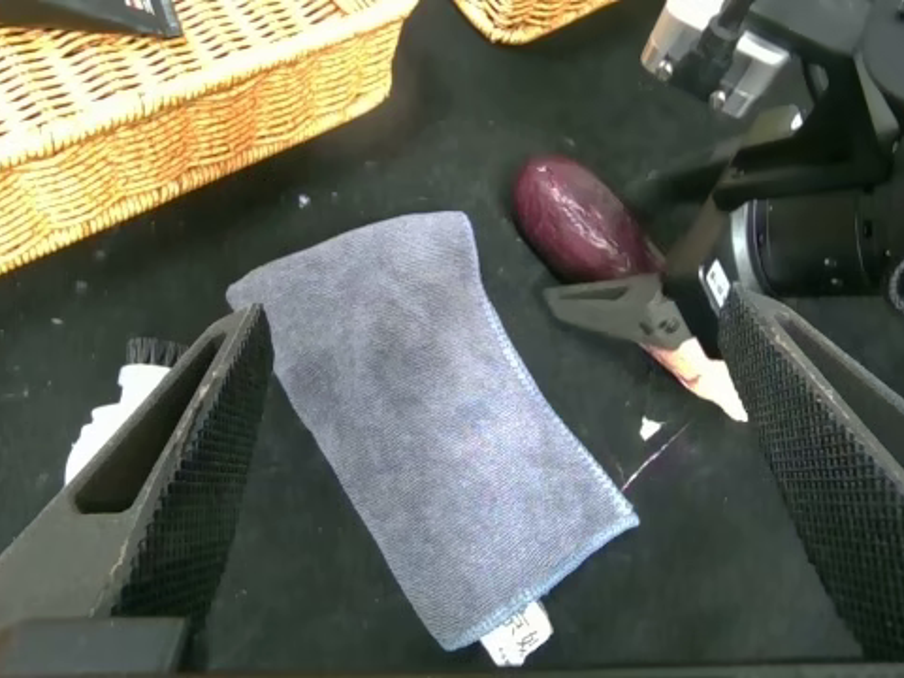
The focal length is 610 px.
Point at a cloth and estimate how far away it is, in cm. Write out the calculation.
Pixel: (488, 501)
Edge pixels: (335, 239), (547, 591)
Span in the image = √((547 - 335)² + (591 - 239)²) = 411 px
Actual span ≈ 16.7 cm
Depth = focal length × actual span / span in the image = 610 × 16.7 / 411 = 24.8 cm
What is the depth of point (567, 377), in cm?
30.1
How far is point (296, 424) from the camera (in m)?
0.26
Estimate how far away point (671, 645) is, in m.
0.27
